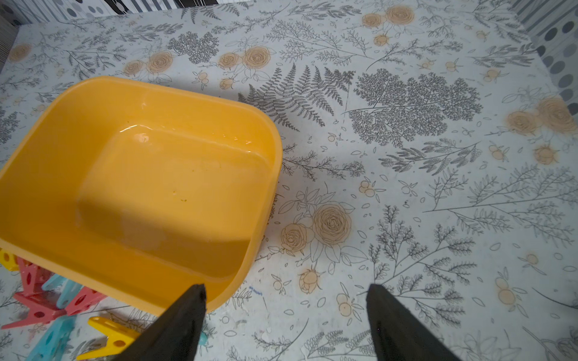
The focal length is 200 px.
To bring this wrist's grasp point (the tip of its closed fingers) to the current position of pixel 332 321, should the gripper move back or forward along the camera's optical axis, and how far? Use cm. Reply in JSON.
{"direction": "forward", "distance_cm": 8.6}

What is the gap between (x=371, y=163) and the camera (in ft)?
0.744

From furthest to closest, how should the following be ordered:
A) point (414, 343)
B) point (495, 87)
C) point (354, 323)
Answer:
point (495, 87) → point (354, 323) → point (414, 343)

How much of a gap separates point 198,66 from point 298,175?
219mm

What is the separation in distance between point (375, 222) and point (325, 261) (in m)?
0.063

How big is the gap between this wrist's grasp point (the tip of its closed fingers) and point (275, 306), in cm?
11.1

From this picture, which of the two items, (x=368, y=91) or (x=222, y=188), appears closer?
(x=222, y=188)

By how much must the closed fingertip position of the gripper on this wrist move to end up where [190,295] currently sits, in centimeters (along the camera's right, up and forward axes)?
(-4.0, 0.7, -1.2)

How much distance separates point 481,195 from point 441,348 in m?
0.215

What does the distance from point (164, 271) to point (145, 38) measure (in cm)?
34.4

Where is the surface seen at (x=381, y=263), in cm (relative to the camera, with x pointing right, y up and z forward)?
(9.2, -7.4, 19.4)

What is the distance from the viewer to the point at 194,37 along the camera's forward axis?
1.048 feet

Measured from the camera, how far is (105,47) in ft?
1.077

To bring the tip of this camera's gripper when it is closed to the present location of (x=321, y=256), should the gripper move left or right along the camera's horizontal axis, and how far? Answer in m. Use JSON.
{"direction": "right", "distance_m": 0.034}

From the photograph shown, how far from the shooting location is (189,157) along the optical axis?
24.4cm

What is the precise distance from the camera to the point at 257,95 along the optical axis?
27.1 cm

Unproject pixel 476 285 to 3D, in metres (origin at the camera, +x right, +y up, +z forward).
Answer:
(0.172, -0.088, 0.182)

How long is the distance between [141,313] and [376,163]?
0.919 ft

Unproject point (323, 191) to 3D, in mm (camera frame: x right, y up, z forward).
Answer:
(41, -11, 221)

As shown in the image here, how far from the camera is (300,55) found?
0.288 meters

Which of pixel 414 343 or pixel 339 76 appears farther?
pixel 339 76

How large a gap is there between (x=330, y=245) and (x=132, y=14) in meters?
0.475

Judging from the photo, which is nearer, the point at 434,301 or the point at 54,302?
the point at 434,301

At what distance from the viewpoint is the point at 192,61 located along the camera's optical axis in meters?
0.302

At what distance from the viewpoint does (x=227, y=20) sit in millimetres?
326

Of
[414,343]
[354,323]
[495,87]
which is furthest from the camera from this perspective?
[495,87]

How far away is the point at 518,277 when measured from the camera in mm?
181
